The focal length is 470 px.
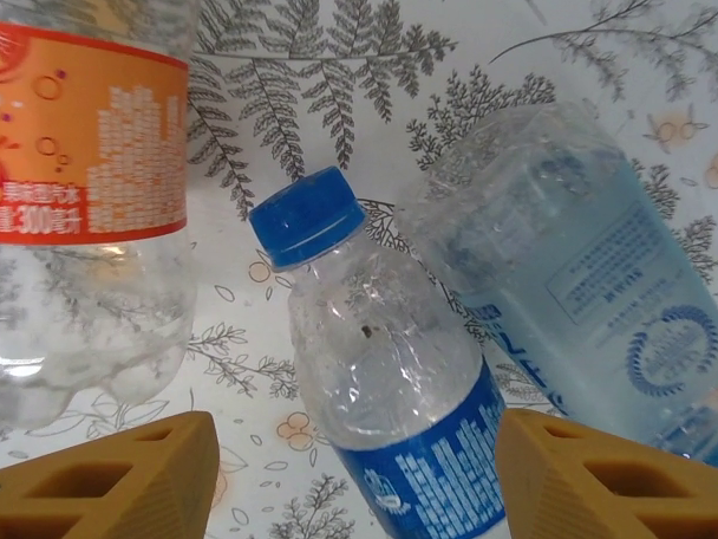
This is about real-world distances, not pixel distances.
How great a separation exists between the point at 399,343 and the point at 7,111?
3.91 inches

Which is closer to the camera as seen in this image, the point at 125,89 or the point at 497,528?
the point at 125,89

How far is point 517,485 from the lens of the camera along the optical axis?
8.4 centimetres

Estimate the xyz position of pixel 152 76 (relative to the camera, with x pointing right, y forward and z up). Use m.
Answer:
(-0.045, 0.100, 0.042)

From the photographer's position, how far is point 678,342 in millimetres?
133

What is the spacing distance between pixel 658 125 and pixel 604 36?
4.0 cm

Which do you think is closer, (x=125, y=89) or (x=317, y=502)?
(x=125, y=89)

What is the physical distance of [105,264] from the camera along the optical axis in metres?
0.15

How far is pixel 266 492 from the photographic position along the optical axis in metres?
0.19

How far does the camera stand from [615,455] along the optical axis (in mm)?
72

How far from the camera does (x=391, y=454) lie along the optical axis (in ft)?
0.42

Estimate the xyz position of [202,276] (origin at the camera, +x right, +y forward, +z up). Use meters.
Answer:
(-0.054, 0.160, -0.002)

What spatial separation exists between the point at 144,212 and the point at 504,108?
109mm

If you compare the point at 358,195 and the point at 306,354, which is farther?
the point at 358,195

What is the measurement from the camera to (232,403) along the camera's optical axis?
6.91 inches

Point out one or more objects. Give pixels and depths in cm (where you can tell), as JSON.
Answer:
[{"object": "small blue-capped bottle", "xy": [377, 372], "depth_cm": 12.4}, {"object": "pale-labelled clear bottle", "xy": [578, 278]}, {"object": "orange-labelled bottle", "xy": [83, 158], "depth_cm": 9.3}]

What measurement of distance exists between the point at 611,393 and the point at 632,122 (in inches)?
3.93

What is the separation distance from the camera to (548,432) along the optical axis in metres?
0.08
